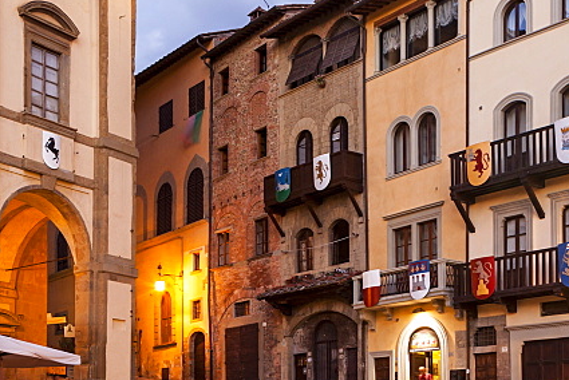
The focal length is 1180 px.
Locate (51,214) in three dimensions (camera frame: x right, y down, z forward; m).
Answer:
(-5.82, 0.63, 29.20)

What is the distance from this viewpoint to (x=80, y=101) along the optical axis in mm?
29434

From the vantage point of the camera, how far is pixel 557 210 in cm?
2992

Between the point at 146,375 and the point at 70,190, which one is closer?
the point at 70,190

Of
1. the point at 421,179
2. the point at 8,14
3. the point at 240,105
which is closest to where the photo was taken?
the point at 8,14

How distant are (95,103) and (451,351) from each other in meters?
11.6

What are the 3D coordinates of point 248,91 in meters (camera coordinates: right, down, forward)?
(-1.29, -3.50, 41.96)

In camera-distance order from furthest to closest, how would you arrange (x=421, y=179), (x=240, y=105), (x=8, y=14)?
1. (x=240, y=105)
2. (x=421, y=179)
3. (x=8, y=14)

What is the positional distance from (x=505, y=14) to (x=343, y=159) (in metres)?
6.83

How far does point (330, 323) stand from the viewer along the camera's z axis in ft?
122

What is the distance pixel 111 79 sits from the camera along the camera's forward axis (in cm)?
3025

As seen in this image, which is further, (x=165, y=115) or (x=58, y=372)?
(x=165, y=115)

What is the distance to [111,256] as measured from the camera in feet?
97.5

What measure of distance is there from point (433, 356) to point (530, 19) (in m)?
9.52

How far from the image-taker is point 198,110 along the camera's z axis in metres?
44.9

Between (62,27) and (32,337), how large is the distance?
37.4ft

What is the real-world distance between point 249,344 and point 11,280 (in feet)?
29.1

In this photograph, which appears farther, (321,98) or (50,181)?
(321,98)

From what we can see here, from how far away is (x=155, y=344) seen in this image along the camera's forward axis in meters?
45.5

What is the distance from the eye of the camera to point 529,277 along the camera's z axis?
97.0 feet

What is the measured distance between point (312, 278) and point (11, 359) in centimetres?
1507

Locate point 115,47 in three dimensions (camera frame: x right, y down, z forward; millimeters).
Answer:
(-4417, -3735, 30590)

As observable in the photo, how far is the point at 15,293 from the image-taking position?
3542cm
